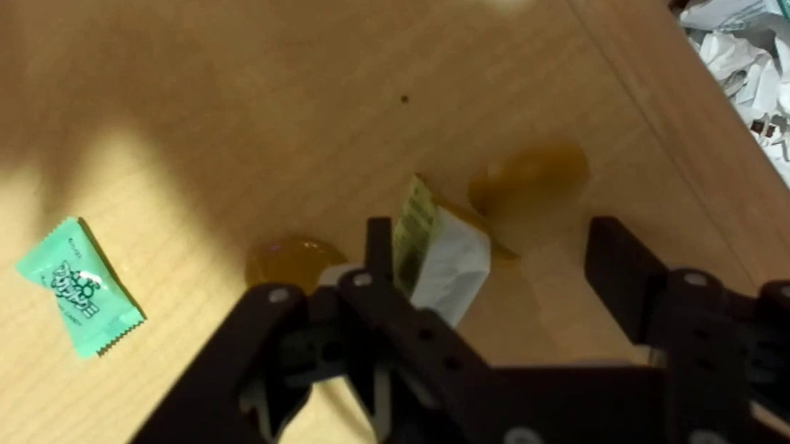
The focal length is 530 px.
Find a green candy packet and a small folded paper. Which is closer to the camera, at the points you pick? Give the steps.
Green candy packet: at (81, 287), depth ≈ 23.2 cm
Small folded paper: at (456, 262), depth ≈ 16.1 cm
Comparison: 16.1 < 23.2
Closer: small folded paper
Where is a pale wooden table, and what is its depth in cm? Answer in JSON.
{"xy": [279, 111], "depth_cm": 20.4}
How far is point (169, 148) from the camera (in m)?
0.22
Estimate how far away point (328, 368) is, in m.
0.12
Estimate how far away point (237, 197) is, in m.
0.21
